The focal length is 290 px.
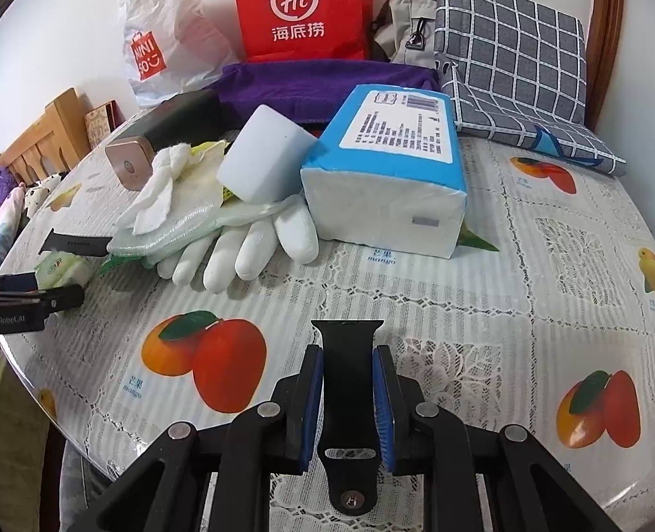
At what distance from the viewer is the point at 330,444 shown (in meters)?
0.097

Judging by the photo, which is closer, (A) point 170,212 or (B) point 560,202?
(A) point 170,212

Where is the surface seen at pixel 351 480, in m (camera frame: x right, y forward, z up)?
(0.008, 0.090, -0.082)

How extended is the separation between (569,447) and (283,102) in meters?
0.375

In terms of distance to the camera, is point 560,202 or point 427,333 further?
point 560,202

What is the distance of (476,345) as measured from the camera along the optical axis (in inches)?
5.44

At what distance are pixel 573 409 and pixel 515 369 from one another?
48 millimetres

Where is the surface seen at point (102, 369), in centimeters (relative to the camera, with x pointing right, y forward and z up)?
(-15.1, 14.3, -6.5)

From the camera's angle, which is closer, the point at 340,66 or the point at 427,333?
the point at 427,333

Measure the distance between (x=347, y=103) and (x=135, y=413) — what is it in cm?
25.5

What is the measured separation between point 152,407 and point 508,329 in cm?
20.6

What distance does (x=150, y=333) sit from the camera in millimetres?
159

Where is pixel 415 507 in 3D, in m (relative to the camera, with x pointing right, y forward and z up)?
(0.037, 0.093, -0.107)

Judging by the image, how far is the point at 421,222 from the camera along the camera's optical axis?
157 mm

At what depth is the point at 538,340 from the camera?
0.134 metres

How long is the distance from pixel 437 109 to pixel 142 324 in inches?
10.21

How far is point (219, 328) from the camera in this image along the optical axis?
0.519 feet

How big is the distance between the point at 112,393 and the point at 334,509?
0.474 feet

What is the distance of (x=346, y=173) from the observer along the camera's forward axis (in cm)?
14.5

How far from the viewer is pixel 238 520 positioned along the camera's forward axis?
1.46 inches

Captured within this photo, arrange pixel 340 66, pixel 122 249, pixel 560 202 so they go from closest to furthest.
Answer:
pixel 122 249
pixel 560 202
pixel 340 66

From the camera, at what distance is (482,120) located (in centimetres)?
25.9

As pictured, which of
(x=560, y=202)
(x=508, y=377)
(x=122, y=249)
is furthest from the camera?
(x=560, y=202)
